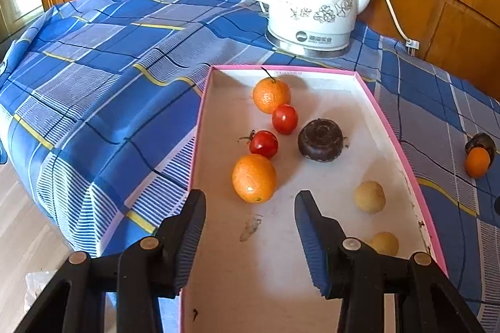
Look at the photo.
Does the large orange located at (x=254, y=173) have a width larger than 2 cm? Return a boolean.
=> True
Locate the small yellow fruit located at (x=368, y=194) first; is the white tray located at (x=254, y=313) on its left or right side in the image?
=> Left.
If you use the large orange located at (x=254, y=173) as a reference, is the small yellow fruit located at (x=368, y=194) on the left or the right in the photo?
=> Right.
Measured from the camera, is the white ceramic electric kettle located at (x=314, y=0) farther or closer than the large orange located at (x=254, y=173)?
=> Farther.
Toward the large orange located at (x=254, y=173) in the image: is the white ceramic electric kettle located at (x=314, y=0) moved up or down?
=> Down.
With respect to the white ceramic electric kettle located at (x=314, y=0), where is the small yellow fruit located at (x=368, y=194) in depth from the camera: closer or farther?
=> Closer.
